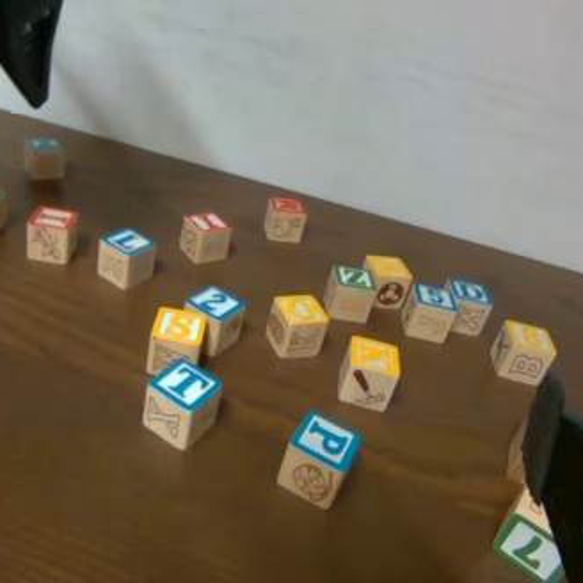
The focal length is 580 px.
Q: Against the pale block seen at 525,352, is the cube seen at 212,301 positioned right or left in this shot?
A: Left.
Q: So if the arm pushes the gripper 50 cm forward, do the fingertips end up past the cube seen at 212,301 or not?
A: Yes.
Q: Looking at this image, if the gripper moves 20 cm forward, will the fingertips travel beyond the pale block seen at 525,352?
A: No.
